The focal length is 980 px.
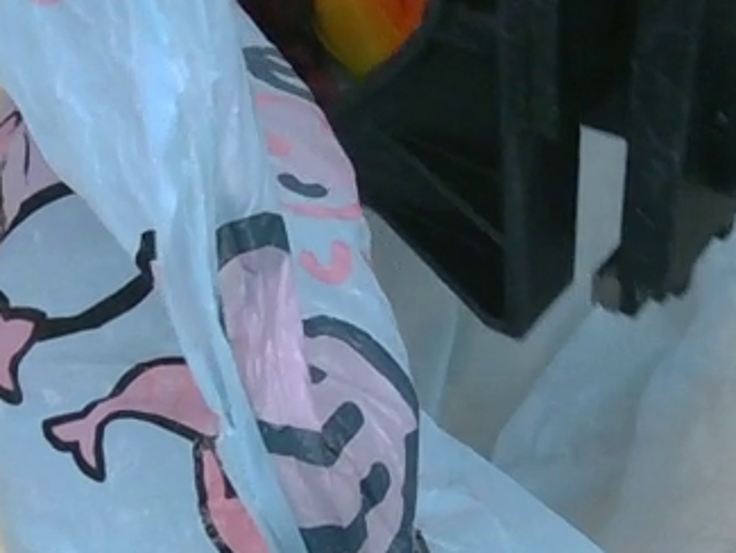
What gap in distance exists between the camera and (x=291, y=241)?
0.110 meters

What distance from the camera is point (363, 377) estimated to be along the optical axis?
104 millimetres

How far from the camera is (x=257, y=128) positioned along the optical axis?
117 mm

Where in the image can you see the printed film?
(297,402)

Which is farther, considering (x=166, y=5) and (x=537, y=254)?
(x=537, y=254)

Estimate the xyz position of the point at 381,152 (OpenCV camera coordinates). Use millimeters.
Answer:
(3, -26, 214)

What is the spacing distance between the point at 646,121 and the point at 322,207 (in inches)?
2.68

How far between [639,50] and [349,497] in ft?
0.291

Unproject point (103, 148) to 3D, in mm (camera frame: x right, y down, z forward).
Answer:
(-31, -15, 119)

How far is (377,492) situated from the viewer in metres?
0.101

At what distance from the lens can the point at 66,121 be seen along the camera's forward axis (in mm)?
123

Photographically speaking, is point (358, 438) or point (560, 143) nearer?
point (358, 438)

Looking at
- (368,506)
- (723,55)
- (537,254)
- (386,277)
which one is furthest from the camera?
(386,277)

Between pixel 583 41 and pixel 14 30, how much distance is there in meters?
0.081

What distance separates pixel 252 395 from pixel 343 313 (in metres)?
0.014

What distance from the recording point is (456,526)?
0.145 m

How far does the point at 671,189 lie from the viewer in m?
0.161

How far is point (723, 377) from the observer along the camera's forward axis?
0.304 m
